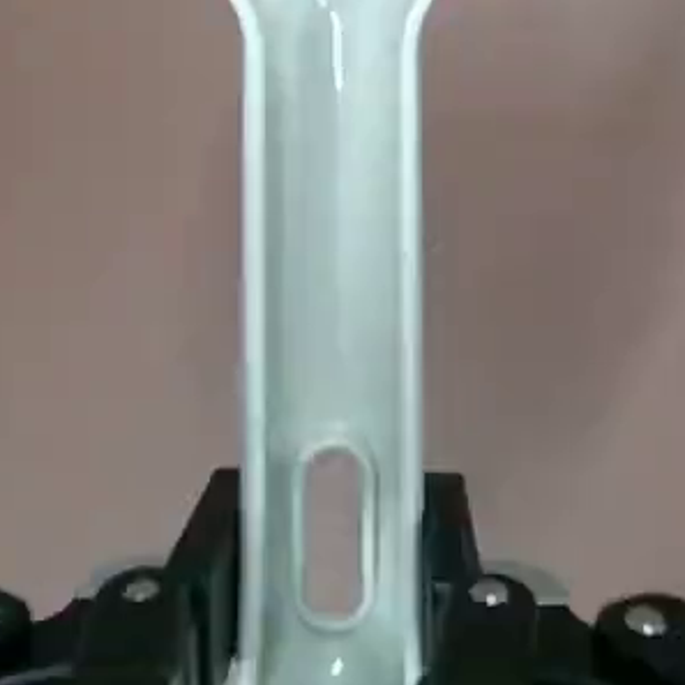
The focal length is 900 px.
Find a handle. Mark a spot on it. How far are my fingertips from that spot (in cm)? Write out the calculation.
Where the fingertips would meet: at (341, 517), depth ≈ 15.6 cm
Handle: at (330, 157), depth ≈ 15.7 cm
Ahead = object depth − fingertip depth = 15.7 − 15.6 = 0.1 cm
Right of the fingertips ≈ -0.2 cm
Down from the fingertips ≈ -6.3 cm
Straight-line distance = √(ahead² + right² + down²) = √(0.1² + (-0.2)² + (-6.3)²) = 6.3 cm
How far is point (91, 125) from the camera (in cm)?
56.0
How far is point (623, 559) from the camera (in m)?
0.510
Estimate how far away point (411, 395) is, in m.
0.149
